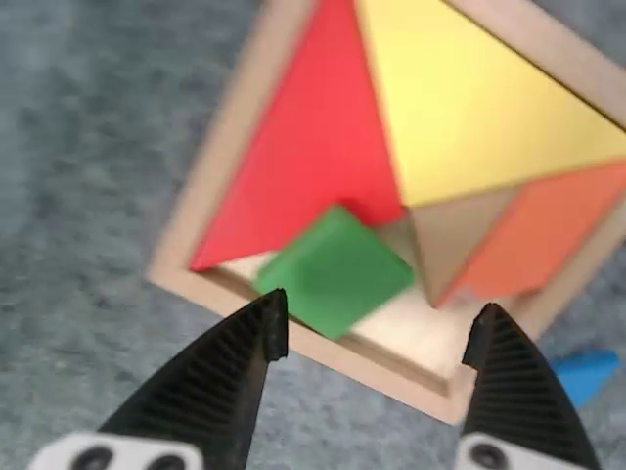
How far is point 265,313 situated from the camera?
0.113 metres

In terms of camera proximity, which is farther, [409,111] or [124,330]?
[124,330]

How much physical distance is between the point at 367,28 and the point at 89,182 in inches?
3.81

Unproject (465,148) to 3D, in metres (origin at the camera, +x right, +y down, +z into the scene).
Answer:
(0.047, -0.025, 0.133)

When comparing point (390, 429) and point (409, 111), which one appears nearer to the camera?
point (409, 111)

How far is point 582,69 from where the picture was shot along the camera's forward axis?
124 millimetres

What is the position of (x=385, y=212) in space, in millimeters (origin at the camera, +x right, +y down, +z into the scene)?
(25, -6, 144)

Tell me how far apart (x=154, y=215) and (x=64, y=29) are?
5.9 centimetres

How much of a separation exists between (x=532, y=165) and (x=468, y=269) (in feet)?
0.127

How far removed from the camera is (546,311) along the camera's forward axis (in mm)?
156

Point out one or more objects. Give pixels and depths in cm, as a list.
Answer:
- yellow triangle (469, 109): 12.9 cm
- green square (333, 269): 14.2 cm
- square wooden tray (204, 166): 13.9 cm
- red triangle (308, 166): 13.9 cm

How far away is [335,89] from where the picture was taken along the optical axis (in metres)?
0.131

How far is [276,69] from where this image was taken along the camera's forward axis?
0.129 m

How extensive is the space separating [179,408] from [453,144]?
10.2 centimetres

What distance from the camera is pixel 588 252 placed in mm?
148

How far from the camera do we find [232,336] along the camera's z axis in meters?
0.104

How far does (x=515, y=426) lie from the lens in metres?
0.081
